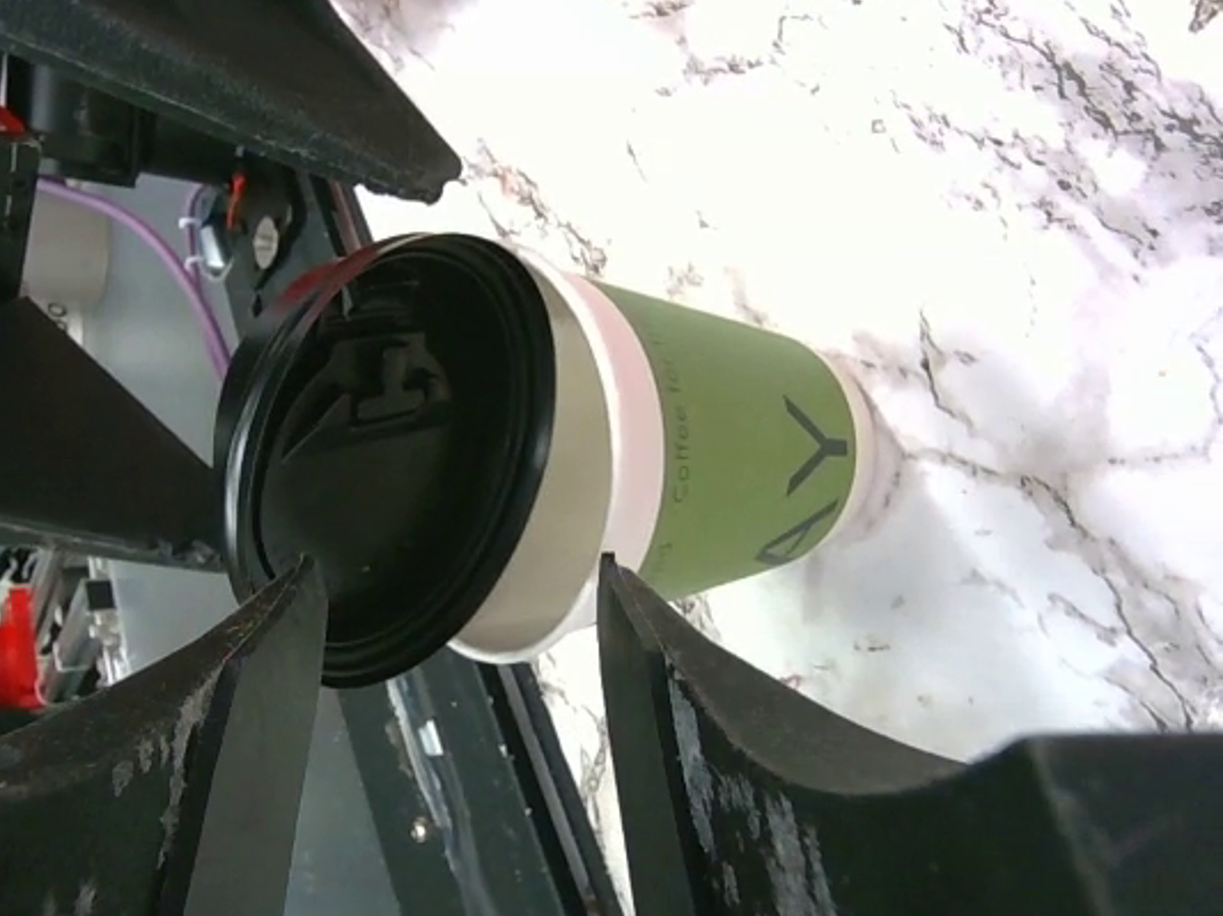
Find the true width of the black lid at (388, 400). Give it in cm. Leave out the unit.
5.8
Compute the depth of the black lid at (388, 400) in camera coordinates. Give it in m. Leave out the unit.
0.170
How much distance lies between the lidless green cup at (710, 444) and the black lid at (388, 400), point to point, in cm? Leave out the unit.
6.5
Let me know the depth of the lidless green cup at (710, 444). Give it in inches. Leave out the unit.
7.2
